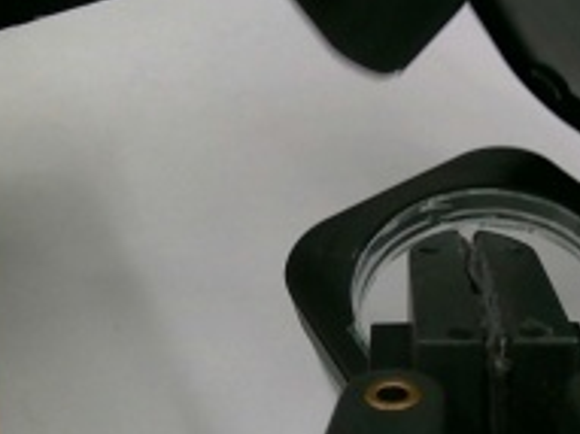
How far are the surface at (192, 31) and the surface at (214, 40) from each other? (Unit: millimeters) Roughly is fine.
23 millimeters.
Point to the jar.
No jar in view.
